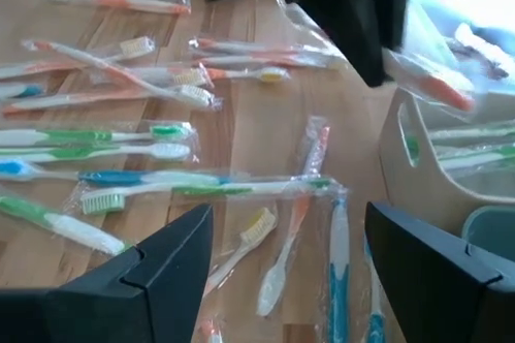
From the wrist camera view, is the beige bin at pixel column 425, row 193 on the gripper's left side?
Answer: no
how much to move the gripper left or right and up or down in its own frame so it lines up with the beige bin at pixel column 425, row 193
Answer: right 0.096 metres, down 0.044 metres
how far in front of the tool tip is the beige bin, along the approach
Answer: roughly 0.103 metres
